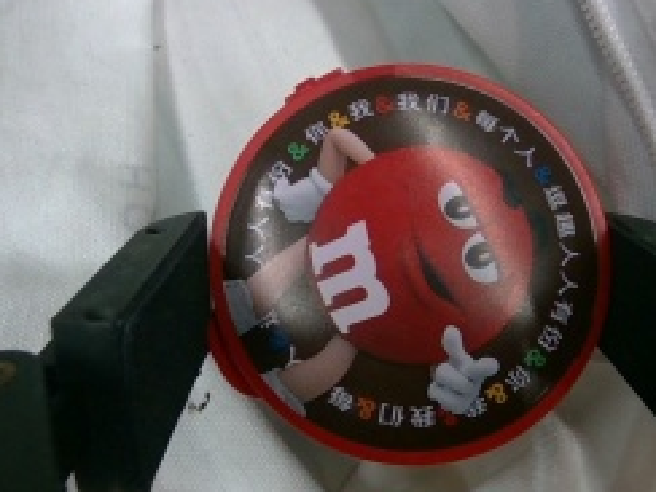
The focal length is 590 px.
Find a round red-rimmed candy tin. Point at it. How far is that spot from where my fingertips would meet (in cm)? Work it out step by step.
Where the fingertips would meet: pixel (394, 246), depth ≈ 11.2 cm
Round red-rimmed candy tin: pixel (410, 278), depth ≈ 9.0 cm
Forward = object depth - fingertip depth = 9.0 - 11.2 = -2.2 cm
Right of the fingertips ≈ 0.1 cm
Down from the fingertips ≈ 0.4 cm
Total distance = sqrt(forward^2 + right^2 + down^2) = sqrt((-2.2)^2 + 0.1^2 + 0.4^2) = 2.2 cm
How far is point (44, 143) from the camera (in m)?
0.149
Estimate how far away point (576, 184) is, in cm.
9.3
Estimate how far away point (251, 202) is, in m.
0.086
